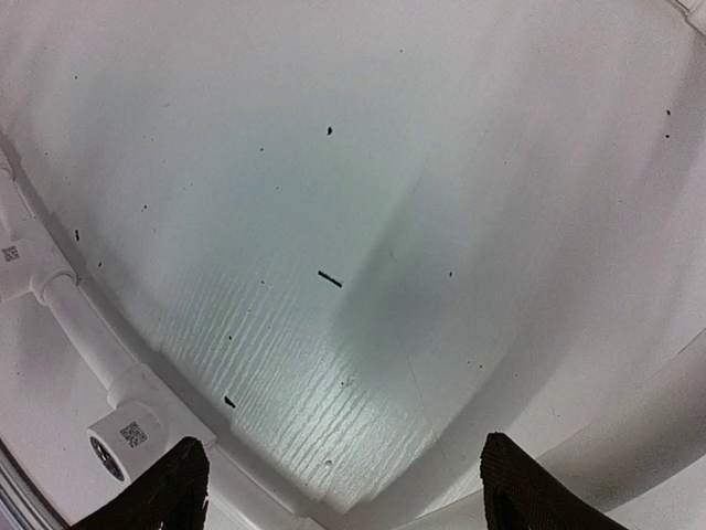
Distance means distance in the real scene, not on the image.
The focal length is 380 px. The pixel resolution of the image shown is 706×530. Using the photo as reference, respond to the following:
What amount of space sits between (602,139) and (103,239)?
306mm

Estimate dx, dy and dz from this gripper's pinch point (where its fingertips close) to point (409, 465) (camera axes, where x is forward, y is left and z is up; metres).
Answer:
(0.080, -0.031, -0.050)

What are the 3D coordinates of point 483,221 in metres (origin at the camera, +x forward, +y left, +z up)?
(0.171, -0.066, 0.021)

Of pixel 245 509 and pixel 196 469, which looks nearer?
pixel 196 469

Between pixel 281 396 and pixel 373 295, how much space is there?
0.07 meters

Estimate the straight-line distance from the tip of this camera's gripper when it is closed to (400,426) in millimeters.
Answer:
91

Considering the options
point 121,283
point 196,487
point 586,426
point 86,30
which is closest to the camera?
point 196,487

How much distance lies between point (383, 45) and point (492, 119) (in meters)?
0.07

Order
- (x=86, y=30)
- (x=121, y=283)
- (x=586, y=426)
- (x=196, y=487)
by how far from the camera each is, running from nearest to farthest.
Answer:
1. (x=196, y=487)
2. (x=586, y=426)
3. (x=121, y=283)
4. (x=86, y=30)

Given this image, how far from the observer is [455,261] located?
174mm

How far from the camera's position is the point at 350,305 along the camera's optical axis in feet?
0.60

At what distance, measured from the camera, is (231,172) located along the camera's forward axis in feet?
0.66

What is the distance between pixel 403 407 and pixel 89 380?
215 millimetres

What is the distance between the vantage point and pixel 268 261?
0.19 meters

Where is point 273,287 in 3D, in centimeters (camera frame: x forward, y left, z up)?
(19.2, 3.7, -1.1)

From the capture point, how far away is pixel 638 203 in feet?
0.50

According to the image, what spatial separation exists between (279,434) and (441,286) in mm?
115

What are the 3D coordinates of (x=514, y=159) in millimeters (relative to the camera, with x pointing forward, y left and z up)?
(168, -83, 52)

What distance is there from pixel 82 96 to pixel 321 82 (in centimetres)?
20.7

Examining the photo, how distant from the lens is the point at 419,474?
0.17 meters

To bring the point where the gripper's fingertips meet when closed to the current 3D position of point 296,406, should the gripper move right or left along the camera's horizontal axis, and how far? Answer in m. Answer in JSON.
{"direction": "left", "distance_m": 0.028}

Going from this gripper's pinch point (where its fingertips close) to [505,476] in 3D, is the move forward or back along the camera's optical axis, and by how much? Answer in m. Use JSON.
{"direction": "back", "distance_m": 0.017}

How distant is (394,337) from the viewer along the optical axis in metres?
0.18

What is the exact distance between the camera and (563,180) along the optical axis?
0.16 m

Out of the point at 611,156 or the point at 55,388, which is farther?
the point at 55,388

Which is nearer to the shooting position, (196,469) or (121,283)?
(196,469)

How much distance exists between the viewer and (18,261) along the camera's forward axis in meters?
0.17
